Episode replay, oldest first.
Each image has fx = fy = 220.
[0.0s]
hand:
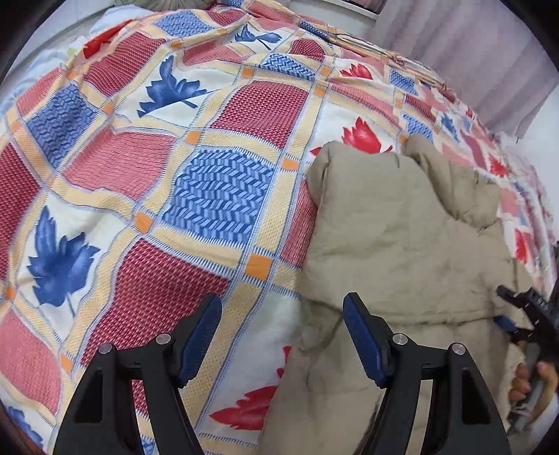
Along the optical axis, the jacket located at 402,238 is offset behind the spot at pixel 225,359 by 4 cm.
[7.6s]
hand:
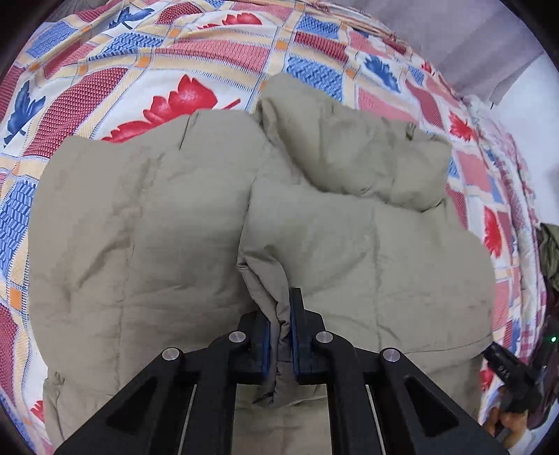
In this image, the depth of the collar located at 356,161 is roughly 17 cm.
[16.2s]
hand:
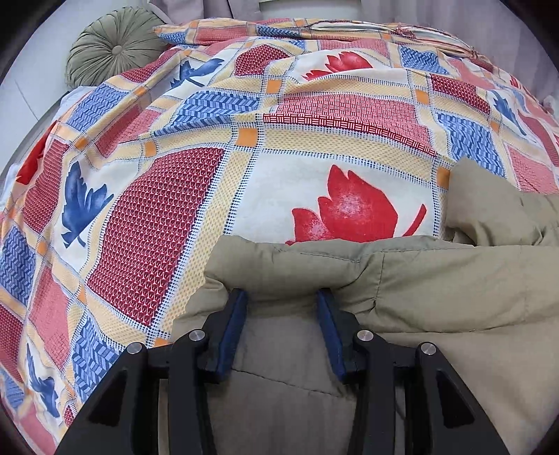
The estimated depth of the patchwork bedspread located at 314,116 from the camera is 15 cm.
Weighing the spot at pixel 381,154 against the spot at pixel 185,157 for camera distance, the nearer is the spot at pixel 381,154.
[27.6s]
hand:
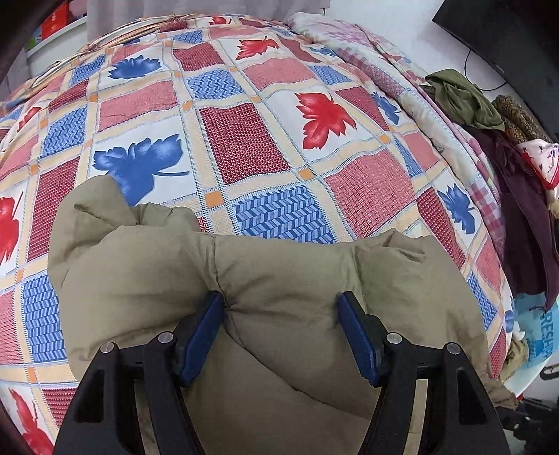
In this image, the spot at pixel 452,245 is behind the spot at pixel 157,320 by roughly 16 cm.
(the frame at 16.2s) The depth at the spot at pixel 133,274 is 13 cm.
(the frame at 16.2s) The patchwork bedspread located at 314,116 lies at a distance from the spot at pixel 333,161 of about 4 cm.
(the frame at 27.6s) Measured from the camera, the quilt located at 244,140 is 27 cm away.
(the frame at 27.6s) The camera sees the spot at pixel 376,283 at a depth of 13 cm.
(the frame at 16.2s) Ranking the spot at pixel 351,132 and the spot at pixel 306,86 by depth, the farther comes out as the spot at pixel 306,86.
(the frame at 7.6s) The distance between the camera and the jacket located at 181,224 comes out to 11 cm.
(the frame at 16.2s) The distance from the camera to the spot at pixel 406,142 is 14 cm.
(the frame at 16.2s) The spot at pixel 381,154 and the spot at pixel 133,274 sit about 20 cm from each other.
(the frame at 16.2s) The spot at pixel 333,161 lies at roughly 15 cm from the camera.
